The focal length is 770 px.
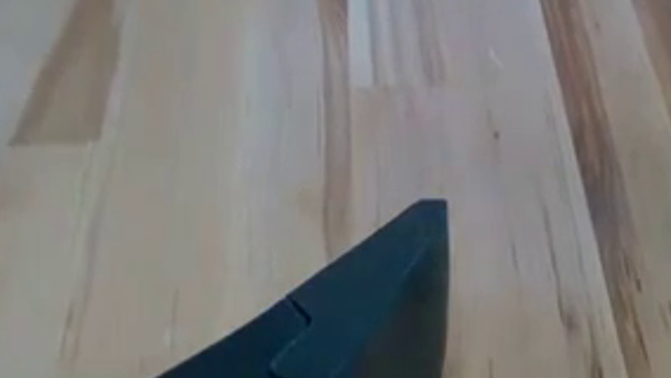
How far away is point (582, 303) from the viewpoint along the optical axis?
0.27 m

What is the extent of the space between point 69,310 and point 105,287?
0.01m

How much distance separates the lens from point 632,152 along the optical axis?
294 millimetres

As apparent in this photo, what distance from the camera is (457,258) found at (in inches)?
10.96

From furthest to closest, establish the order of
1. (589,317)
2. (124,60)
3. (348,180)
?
(124,60) > (348,180) > (589,317)

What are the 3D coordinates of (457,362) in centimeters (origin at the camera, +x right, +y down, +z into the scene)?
(4.1, 5.7, 26.0)

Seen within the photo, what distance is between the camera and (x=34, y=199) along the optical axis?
30.8 centimetres

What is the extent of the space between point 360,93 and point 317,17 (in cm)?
4.7

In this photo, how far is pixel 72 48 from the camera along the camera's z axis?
34.5 cm

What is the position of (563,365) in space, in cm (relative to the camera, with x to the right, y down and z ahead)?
(7.6, 5.9, 25.5)

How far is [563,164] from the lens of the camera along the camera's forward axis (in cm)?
29.4

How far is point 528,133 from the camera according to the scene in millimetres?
303

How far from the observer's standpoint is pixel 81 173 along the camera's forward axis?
1.022 ft

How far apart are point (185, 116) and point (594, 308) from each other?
0.17m

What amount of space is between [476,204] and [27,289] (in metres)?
0.15

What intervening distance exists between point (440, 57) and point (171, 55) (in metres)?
0.11

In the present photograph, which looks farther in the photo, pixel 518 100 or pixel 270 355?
pixel 518 100

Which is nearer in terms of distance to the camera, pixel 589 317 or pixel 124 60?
pixel 589 317

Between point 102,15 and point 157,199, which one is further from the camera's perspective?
point 102,15

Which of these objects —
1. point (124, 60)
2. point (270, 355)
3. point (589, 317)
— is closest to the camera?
point (270, 355)

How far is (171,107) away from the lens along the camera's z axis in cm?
32.5

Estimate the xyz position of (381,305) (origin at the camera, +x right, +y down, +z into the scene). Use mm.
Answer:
(5, 11, 75)

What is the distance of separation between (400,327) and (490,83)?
25.2 cm
